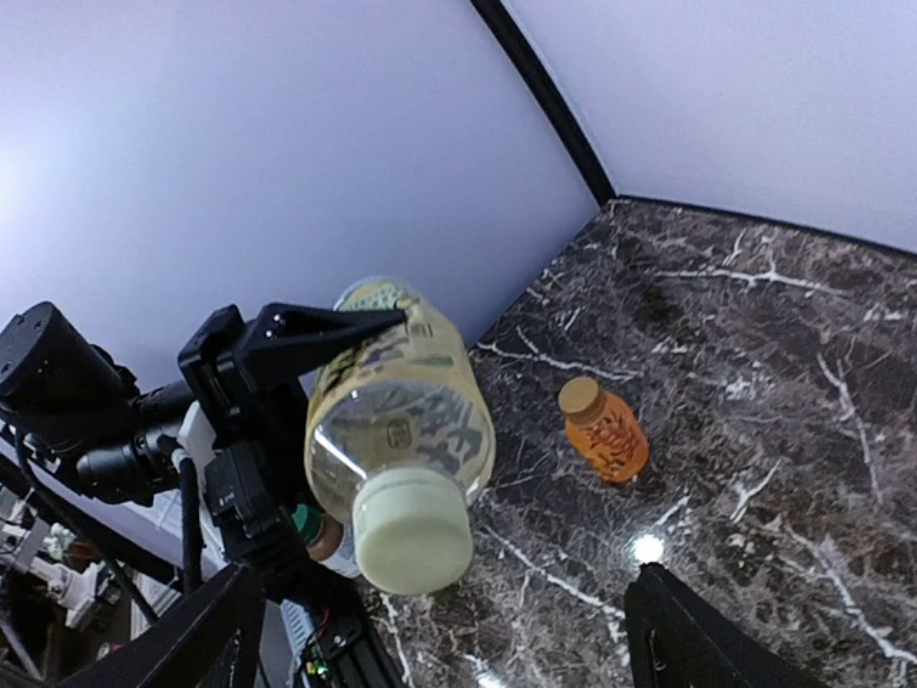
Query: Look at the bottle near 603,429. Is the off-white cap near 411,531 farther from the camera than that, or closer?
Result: Closer.
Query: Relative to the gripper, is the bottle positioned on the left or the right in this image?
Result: Right.
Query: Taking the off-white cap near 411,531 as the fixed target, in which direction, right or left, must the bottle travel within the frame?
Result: Left.
